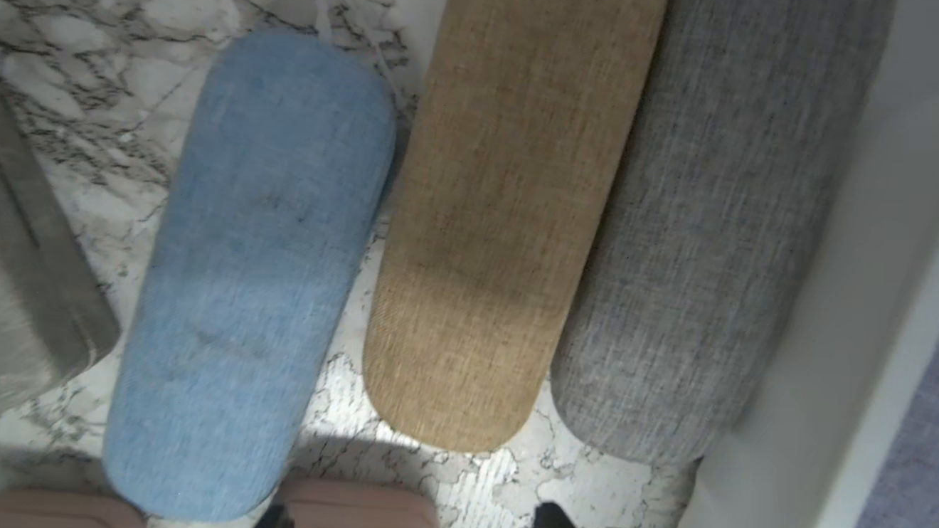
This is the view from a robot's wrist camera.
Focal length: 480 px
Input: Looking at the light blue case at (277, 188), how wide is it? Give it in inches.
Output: 2.3 in.
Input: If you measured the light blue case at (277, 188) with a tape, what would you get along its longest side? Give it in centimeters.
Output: 15.2 cm.
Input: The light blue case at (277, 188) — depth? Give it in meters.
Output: 0.142 m.
